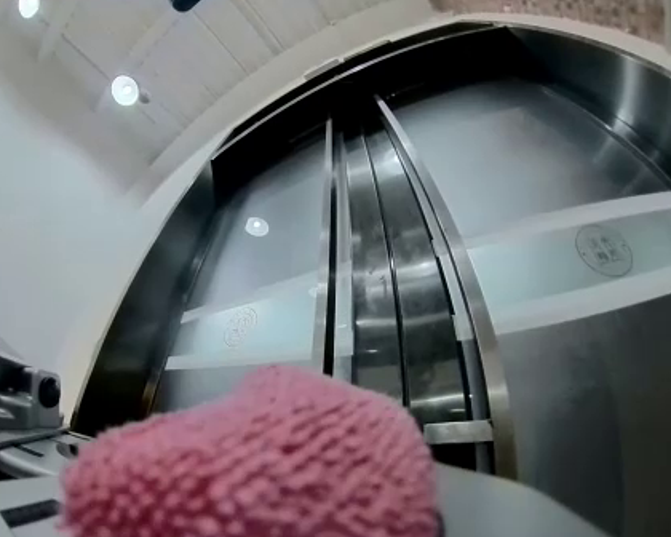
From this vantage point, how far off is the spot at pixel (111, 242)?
303.9 centimetres
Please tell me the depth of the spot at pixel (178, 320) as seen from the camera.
83.4 centimetres
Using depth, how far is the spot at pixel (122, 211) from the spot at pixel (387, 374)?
510.7 centimetres
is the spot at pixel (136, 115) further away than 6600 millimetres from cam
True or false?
false
